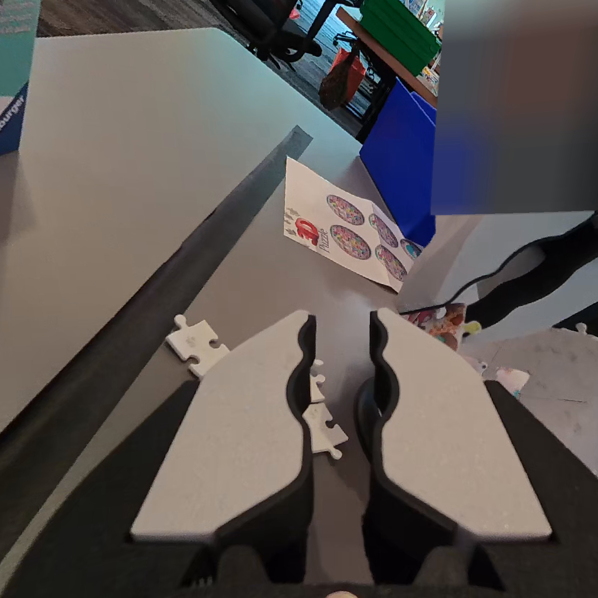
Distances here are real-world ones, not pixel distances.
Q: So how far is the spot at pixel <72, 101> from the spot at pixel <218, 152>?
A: 4 inches
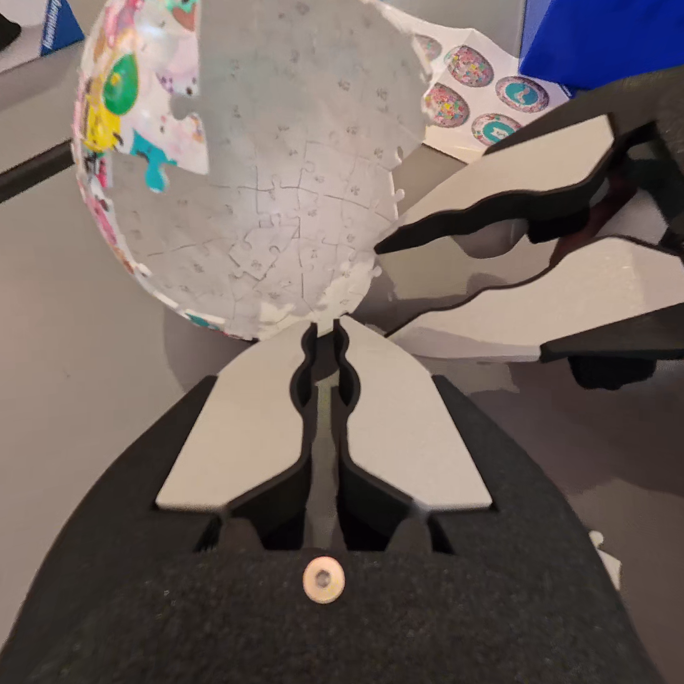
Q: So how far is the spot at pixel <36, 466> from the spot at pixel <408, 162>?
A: 11 inches
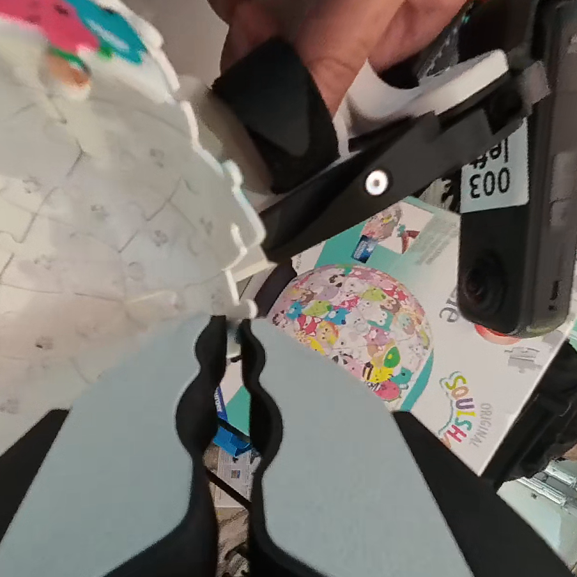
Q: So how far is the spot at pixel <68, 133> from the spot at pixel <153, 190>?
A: 1 inch
